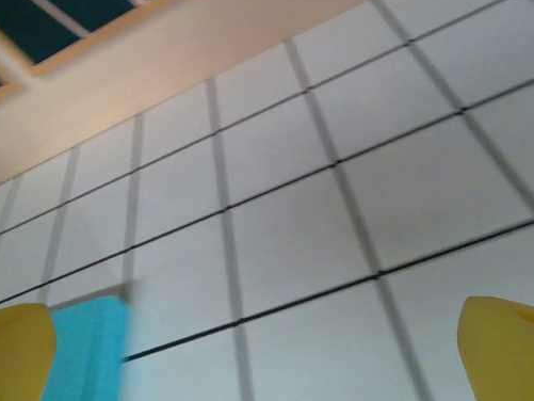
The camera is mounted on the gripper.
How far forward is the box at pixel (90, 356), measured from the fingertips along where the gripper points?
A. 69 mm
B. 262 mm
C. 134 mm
C.
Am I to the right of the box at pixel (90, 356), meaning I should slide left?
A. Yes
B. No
A.
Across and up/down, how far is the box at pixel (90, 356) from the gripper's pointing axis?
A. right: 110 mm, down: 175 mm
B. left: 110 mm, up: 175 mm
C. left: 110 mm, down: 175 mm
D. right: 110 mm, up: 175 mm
C.
